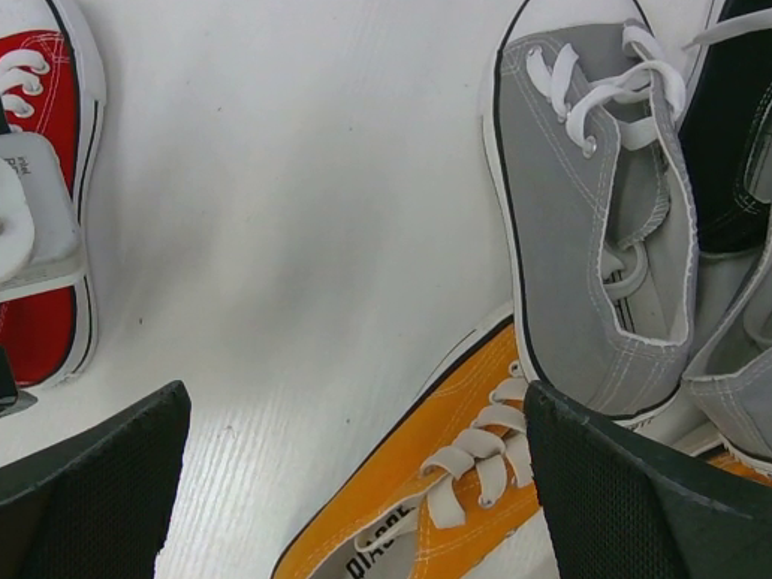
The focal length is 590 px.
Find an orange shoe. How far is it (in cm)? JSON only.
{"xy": [442, 491], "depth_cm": 23.7}
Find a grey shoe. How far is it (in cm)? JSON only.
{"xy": [584, 154], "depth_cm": 24.2}
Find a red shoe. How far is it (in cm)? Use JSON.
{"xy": [26, 29], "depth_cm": 34.6}
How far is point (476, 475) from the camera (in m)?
0.247
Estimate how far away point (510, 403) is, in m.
0.263
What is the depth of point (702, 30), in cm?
32.8
